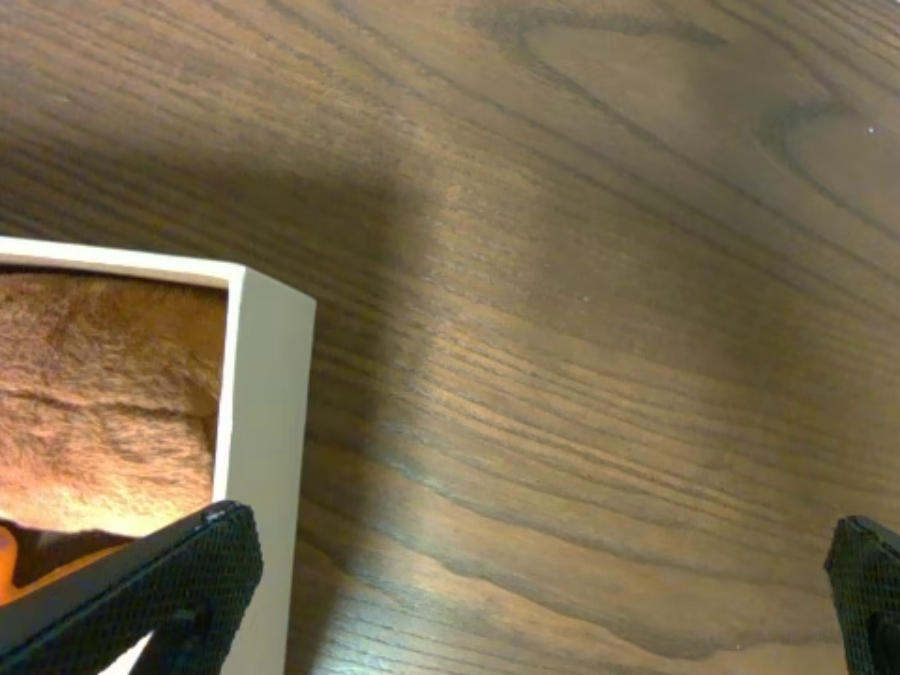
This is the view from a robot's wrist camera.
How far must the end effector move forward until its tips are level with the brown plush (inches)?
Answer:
Around 2.9 inches.
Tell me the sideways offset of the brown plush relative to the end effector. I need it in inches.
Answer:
4.9 inches left.
